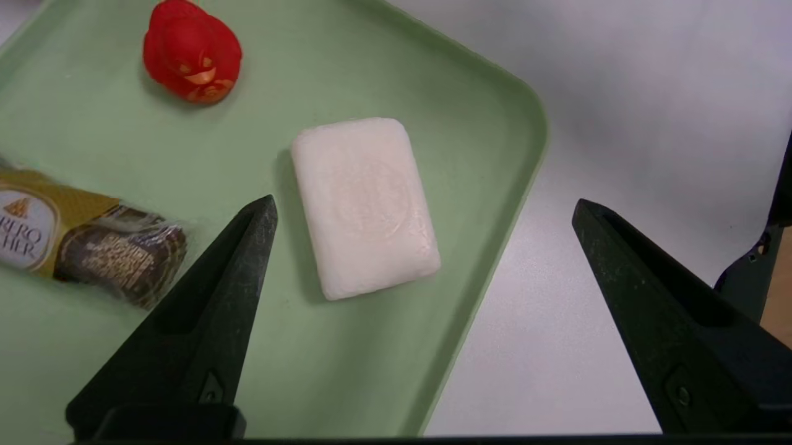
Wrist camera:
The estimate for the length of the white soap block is 8.3 centimetres.
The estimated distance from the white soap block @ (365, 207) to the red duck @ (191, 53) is 10.5 centimetres.
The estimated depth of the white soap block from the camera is 18.9 centimetres.
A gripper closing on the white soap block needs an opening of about 5.8 centimetres.
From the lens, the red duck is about 17.7 centimetres away.
